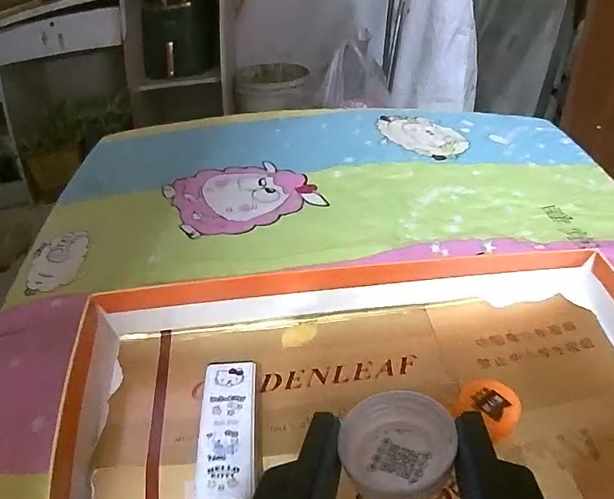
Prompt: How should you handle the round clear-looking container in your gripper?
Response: Grip its sides gently and keep it level.

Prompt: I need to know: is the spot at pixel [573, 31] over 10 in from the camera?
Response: yes

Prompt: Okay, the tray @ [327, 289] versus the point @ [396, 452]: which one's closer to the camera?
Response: point @ [396, 452]

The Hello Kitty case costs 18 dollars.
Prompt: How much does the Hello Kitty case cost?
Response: 18 dollars.

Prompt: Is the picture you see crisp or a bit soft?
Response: It looks a bit soft and grainy, though the main objects are still recognizable.

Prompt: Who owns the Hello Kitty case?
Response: Can't tell from the photo.

